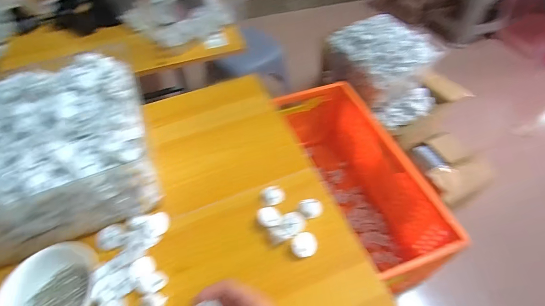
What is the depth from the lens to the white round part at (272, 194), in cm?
49.1
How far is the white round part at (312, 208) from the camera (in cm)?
47.8
